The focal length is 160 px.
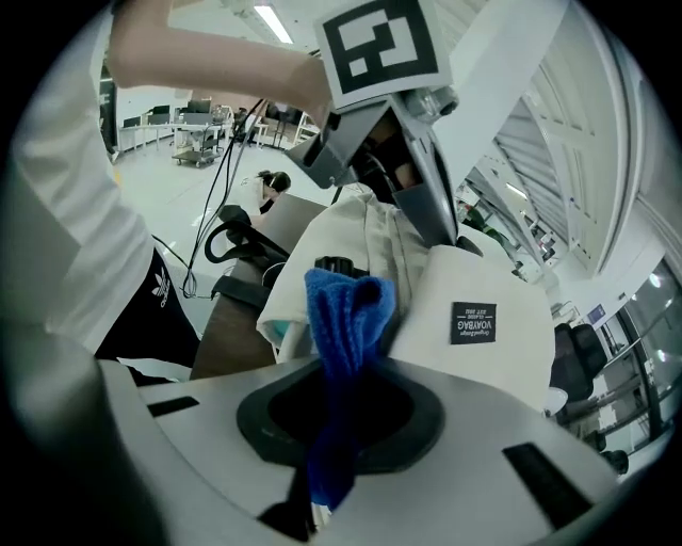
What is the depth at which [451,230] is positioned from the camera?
11.8 cm

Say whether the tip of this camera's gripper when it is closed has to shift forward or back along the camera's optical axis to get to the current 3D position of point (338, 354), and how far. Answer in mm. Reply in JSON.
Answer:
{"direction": "back", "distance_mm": 21}

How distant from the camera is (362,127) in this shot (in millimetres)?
73

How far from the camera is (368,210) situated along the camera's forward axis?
0.197 metres

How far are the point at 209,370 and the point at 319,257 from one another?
5.93 inches

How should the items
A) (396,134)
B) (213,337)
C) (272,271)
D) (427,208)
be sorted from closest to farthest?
(396,134)
(427,208)
(213,337)
(272,271)

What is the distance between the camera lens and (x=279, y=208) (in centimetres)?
32.0

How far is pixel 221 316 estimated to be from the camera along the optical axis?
146 millimetres

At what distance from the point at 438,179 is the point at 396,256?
0.075 meters

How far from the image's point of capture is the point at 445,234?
12.0cm

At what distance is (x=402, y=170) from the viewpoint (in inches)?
3.81

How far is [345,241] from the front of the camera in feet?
0.517

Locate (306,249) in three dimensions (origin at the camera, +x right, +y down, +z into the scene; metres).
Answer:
(-0.037, -0.024, 0.147)

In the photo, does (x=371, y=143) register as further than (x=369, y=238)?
No

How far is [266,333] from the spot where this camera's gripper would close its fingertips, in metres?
0.064

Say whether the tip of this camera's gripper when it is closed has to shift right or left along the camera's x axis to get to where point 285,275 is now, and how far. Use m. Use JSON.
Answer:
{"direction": "left", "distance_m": 0.045}

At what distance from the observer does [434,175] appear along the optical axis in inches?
3.71

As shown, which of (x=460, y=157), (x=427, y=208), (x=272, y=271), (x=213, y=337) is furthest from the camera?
(x=460, y=157)

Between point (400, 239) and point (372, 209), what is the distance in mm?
66

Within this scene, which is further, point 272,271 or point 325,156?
point 272,271

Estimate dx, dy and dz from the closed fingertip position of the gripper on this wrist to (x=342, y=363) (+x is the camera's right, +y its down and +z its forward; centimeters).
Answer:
(0.5, -0.3, -2.3)

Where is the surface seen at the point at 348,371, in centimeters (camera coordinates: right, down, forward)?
(0.2, 5.5, 8.2)

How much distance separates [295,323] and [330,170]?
0.434ft

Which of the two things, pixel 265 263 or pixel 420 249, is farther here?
pixel 265 263

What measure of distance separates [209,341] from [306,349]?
0.112m

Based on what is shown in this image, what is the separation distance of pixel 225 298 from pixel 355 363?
6.50 inches

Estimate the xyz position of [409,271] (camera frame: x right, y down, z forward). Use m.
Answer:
(0.056, -0.003, 0.134)
